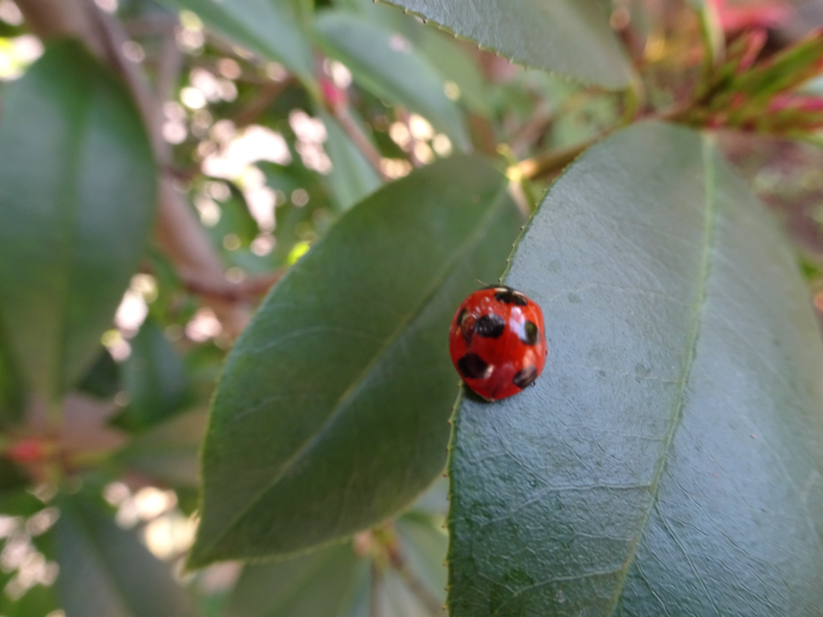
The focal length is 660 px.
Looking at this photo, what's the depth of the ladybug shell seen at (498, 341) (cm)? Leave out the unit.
4
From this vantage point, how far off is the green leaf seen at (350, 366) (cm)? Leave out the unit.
5
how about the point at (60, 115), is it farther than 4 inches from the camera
no
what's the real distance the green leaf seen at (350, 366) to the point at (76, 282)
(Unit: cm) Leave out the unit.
3
